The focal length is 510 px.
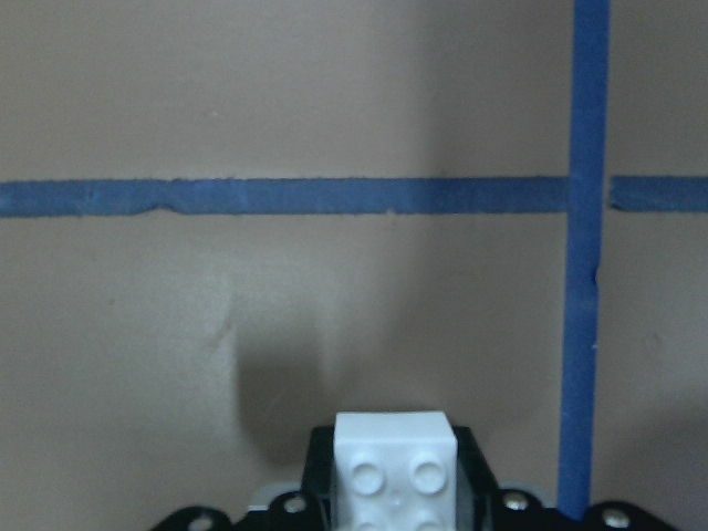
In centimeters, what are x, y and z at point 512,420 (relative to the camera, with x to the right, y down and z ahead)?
(4.8, 4.7, 15.7)

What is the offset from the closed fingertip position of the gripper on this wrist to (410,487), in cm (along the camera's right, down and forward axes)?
(0.2, 0.2, -2.2)

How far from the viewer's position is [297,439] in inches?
6.20

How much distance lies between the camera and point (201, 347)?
154mm

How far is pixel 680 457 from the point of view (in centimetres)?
15.8

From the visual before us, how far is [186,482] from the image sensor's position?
0.16 m

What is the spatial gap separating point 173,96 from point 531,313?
0.400 feet

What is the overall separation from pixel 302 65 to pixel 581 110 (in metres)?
0.08

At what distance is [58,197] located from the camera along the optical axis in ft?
0.49

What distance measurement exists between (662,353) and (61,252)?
0.18 metres

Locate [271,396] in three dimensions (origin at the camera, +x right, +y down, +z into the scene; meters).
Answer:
(-0.026, 0.039, 0.156)

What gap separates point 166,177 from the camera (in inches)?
5.84

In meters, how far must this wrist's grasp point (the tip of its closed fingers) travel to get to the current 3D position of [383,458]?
0.02

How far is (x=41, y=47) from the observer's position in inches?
5.70

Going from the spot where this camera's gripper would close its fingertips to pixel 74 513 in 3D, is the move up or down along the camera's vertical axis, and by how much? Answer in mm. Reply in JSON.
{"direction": "down", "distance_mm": 20}

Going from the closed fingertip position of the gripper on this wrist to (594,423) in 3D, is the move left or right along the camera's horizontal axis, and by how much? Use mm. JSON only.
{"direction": "right", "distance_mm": 60}

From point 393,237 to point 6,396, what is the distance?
12.7 centimetres

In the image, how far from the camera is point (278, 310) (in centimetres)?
15.3

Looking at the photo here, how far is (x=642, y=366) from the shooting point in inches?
6.10

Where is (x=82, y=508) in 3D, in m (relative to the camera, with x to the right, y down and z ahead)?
(-0.086, 0.075, 0.160)

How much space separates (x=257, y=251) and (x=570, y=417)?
0.352 ft
